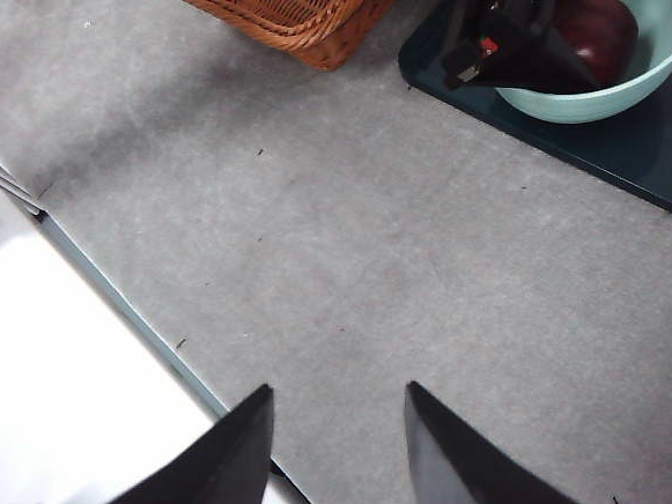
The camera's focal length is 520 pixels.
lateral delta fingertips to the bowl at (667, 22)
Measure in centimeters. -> right 19.2 cm
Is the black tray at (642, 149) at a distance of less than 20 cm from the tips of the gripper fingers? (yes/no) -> no
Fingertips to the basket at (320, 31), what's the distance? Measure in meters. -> roughly 0.294 m
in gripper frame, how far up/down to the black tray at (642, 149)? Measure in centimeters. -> up 3.0 cm
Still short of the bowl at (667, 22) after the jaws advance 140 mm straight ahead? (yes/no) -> yes
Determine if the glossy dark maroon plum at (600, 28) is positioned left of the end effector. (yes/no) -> no
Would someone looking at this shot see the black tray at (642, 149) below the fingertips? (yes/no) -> no
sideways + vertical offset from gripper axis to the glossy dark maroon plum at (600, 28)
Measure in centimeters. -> right 14.5 cm / up 9.5 cm
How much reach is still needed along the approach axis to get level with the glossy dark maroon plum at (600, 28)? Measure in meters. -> roughly 0.213 m
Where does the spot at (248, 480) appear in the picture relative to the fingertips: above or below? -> below
